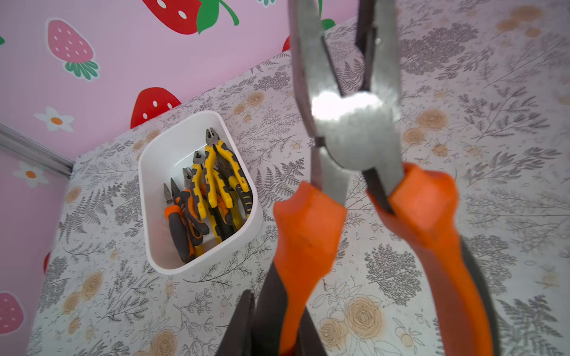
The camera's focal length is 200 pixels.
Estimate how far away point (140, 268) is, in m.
0.327
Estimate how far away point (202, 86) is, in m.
0.489
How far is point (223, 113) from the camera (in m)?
0.442
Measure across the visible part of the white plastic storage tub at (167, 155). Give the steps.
True size: about 16.5 cm
Edge pixels: (142, 211), (248, 172)
Size in the image = sqrt((248 - 142)^2 + (211 - 172)^2) = 113 px
